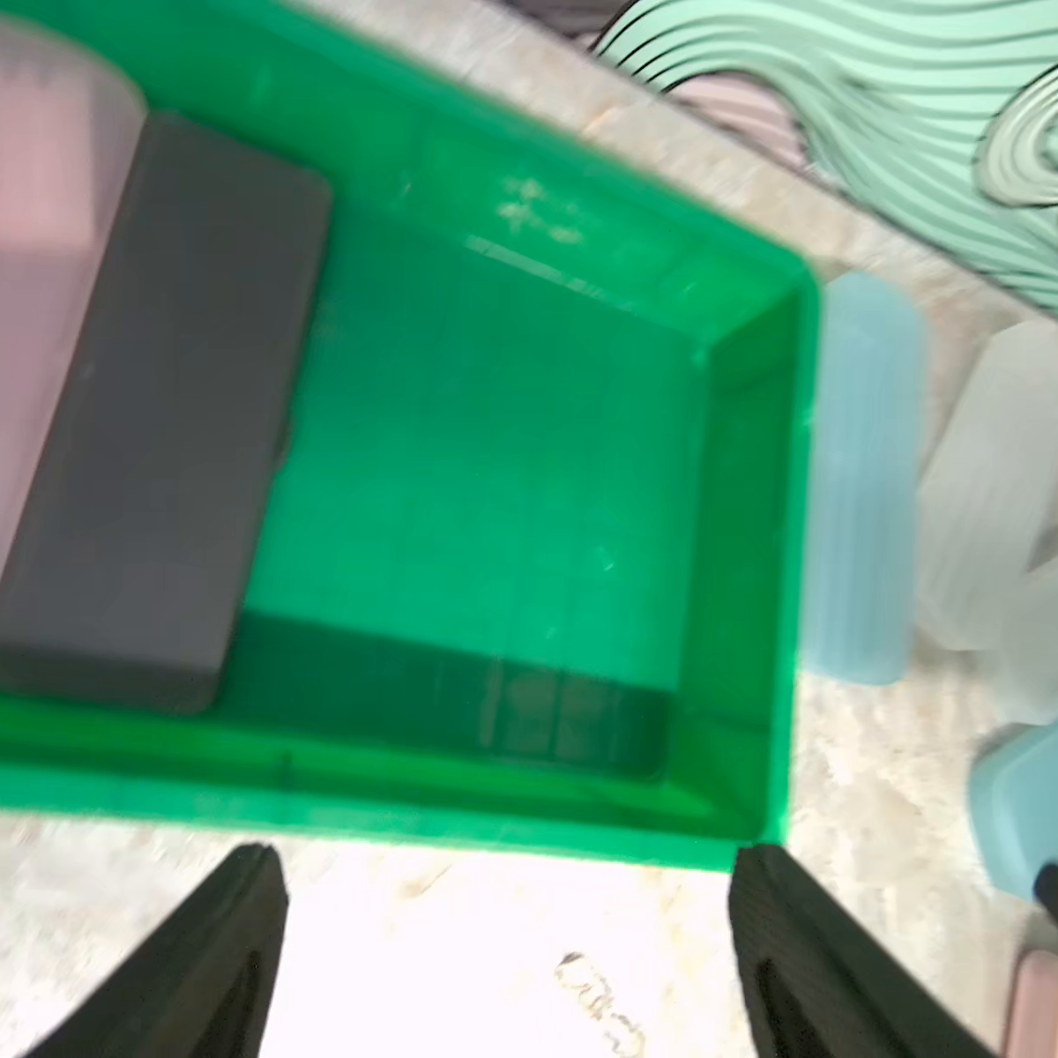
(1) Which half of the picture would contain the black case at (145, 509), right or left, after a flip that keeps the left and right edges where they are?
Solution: Left
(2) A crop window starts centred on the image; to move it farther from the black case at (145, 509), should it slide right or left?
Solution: Right
